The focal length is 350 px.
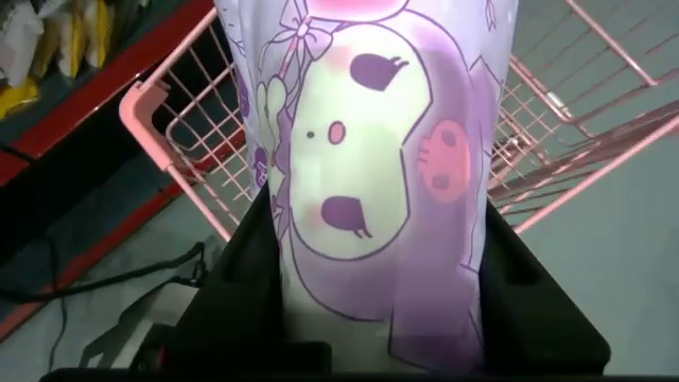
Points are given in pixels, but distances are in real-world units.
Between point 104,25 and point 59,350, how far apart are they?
101.1 cm

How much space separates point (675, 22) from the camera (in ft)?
3.40

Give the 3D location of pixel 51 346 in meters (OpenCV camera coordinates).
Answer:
(-0.848, 0.461, 1.050)

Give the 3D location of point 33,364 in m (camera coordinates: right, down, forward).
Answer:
(-0.899, 0.513, 1.050)

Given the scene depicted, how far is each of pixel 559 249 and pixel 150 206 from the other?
3.817ft

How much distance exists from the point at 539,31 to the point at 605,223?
591 millimetres

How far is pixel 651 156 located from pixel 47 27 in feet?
4.68

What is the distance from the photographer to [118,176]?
97.5 centimetres

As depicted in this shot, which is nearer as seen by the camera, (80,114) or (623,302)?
(80,114)

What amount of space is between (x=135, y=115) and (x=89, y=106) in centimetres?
37.6

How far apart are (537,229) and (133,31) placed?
105.2cm

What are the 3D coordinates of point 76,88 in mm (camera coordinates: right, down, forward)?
(-428, -173, 579)

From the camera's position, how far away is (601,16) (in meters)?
1.04

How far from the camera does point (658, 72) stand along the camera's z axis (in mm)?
1004

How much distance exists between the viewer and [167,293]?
2.645 ft

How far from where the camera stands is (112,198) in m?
0.98

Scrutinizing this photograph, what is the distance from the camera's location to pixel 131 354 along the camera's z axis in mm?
805

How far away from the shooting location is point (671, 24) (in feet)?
3.40

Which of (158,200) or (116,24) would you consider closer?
(116,24)

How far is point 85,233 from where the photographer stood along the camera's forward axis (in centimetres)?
97.9

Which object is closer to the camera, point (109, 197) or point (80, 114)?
point (80, 114)
